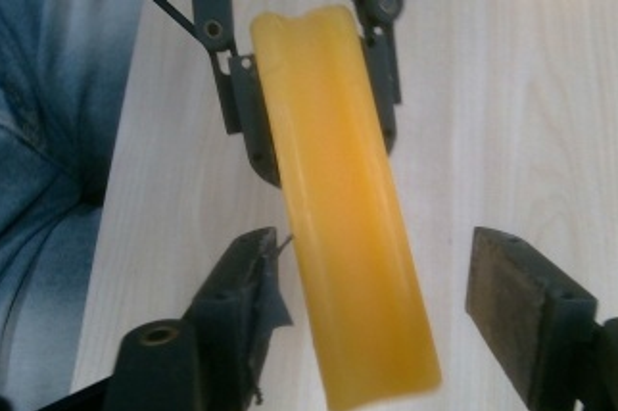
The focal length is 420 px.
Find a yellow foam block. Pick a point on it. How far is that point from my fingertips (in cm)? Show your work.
Where the fingertips would meet: at (370, 254), depth: about 11.2 cm
Yellow foam block: at (373, 340), depth: about 10.6 cm
Ahead = object depth - fingertip depth = 10.6 - 11.2 = -0.6 cm
Right of the fingertips: about 0.0 cm
Down from the fingertips: about 2.1 cm
Straight-line distance = sqrt(ahead^2 + right^2 + down^2) = sqrt((-0.6)^2 + 0.0^2 + 2.1^2) = 2.2 cm
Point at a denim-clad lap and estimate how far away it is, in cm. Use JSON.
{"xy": [37, 52], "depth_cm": 25.0}
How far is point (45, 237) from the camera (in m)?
0.25
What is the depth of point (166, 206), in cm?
22.0
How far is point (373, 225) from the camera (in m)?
0.11
